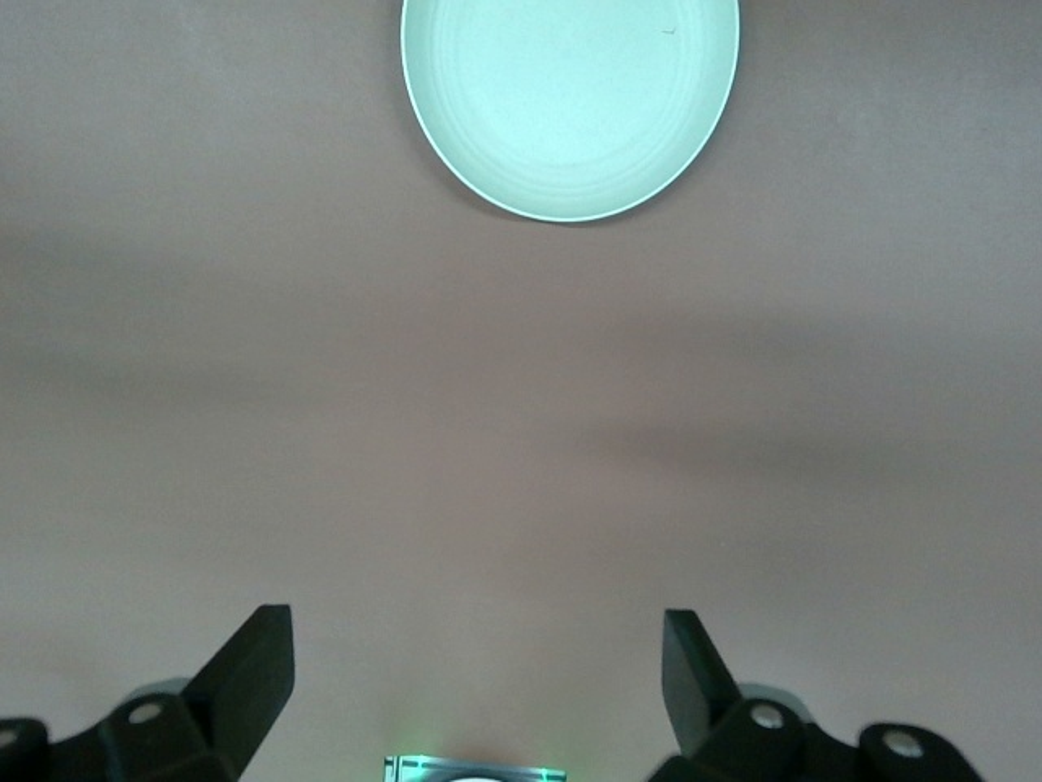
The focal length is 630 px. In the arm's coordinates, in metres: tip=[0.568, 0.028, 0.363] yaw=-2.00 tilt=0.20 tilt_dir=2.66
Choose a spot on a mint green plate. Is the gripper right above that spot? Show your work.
Mint green plate: pixel (569, 98)
Going straight down, the gripper lands at: (511, 329)
Offset right in the picture: about 0.044 m
Offset up in the picture: about 0.169 m
Picture right, in the arm's axes = (cos(yaw), sin(yaw)) = (cos(-2.00), sin(-2.00)) = (-0.416, -0.909)
Picture up, in the arm's axes = (-sin(yaw), cos(yaw)) = (0.909, -0.416)
Move = offset right * picture right + offset up * picture up = 0.044 * (-0.416, -0.909) + 0.169 * (0.909, -0.416) = (0.135, -0.110) m
New position = tip + move = (0.568, 0.028) + (0.135, -0.110) = (0.703, -0.082) m
Distance to move = sqrt(0.135^2 + (-0.110)^2) = 0.174 m
Lined up (within 0.02 m)? 0.174 >= 0.02, so no
